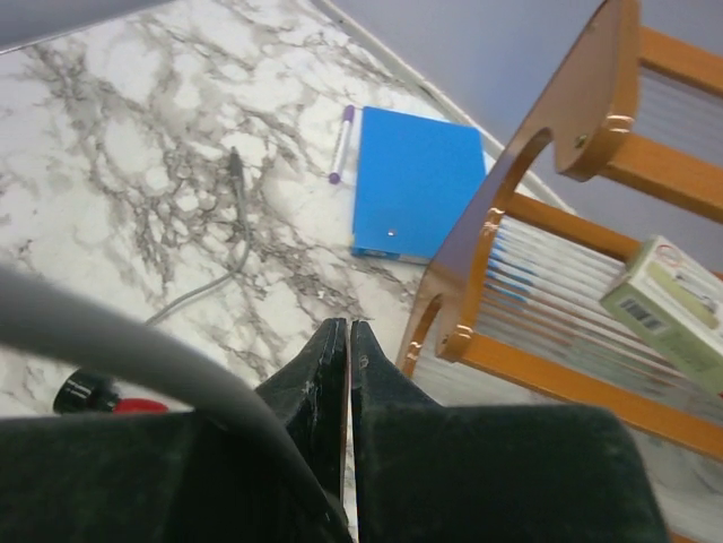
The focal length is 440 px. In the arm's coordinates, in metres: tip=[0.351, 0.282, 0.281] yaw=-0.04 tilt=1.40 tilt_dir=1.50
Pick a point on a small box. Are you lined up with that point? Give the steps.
Small box: at (667, 296)
Spot straight below the gripper: (298, 453)
Offset right in the image ≈ 0.215 m
Offset up in the image ≈ 0.070 m
Image right, in the arm's axes = (cos(yaw), sin(yaw)) = (cos(-0.04), sin(-0.04)) = (0.999, -0.040)
Image up, in the arm's axes = (-sin(yaw), cos(yaw)) = (0.040, 0.999)
Move = offset right × image right + offset up × image up = 0.215 × (0.999, -0.040) + 0.070 × (0.040, 0.999) = (0.218, 0.061) m
Target = tip + move = (0.351, 0.282) + (0.218, 0.061) = (0.569, 0.343) m
Length of the move = √(0.218² + 0.061²) = 0.226 m
Lined up (within 0.02 m)? 0.226 ≥ 0.02, so no
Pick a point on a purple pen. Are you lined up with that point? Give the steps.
Purple pen: at (342, 144)
Spot straight below the gripper: (298, 453)
Offset right in the image ≈ 0.027 m
Offset up in the image ≈ 0.344 m
Image right, in the arm's axes = (cos(yaw), sin(yaw)) = (cos(-0.04), sin(-0.04)) = (0.999, -0.040)
Image up, in the arm's axes = (-sin(yaw), cos(yaw)) = (0.040, 0.999)
Move = offset right × image right + offset up × image up = 0.027 × (0.999, -0.040) + 0.344 × (0.040, 0.999) = (0.041, 0.343) m
Target = tip + move = (0.351, 0.282) + (0.041, 0.343) = (0.392, 0.625) m
Length of the move = √(0.041² + 0.343²) = 0.345 m
Lined up (within 0.02 m)? 0.345 ≥ 0.02, so no
